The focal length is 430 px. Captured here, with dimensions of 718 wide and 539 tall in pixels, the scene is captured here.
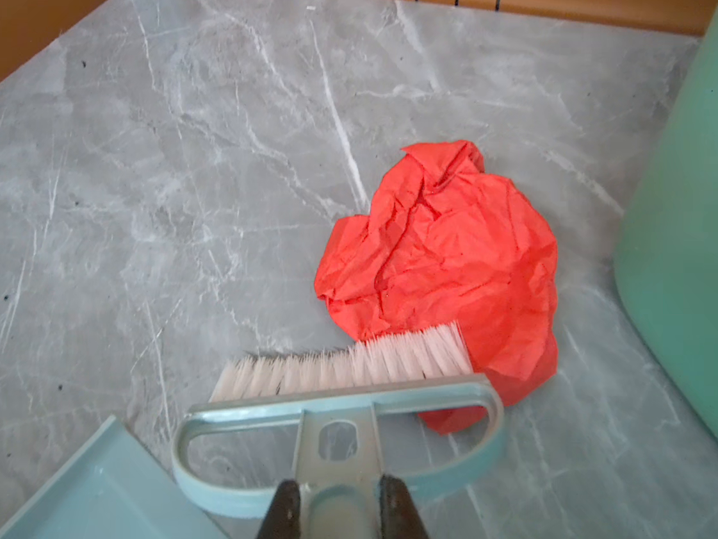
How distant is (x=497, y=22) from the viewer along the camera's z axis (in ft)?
1.06

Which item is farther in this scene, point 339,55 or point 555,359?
point 339,55

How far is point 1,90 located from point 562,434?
493 mm

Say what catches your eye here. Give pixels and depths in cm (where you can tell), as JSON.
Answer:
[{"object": "pale blue brush", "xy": [340, 409]}, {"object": "red paper scrap", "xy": [446, 263], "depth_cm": 17.7}]

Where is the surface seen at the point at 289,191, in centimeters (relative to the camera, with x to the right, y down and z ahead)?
(-4.3, -4.4, 25.9)

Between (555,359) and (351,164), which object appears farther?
(351,164)

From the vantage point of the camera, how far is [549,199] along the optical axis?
0.763 ft

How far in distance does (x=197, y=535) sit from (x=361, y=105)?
246 mm

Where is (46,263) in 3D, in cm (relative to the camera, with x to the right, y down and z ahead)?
(-19.0, -0.4, 25.4)

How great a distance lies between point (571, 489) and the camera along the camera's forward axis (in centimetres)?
16.4

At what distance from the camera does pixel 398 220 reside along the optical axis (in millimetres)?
186

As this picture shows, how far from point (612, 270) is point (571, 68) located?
14.8 centimetres

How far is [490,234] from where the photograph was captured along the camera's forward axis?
174mm

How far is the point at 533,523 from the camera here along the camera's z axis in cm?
16.0

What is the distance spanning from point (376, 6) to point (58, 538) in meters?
0.38

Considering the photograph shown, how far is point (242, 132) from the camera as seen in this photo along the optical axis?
294 mm

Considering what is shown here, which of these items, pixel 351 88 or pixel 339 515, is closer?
pixel 339 515

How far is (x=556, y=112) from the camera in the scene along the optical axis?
0.27 meters
